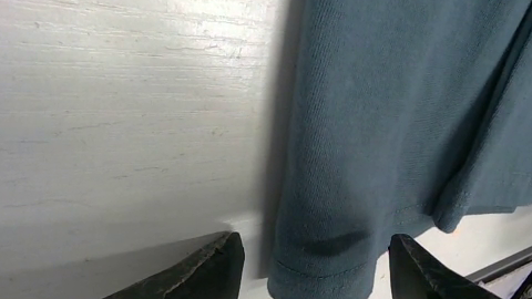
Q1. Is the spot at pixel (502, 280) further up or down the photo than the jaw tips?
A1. Down.

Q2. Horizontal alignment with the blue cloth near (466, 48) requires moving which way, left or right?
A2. Right.

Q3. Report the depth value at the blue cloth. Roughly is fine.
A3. 16 centimeters.

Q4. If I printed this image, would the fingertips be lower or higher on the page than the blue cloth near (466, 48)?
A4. Lower.

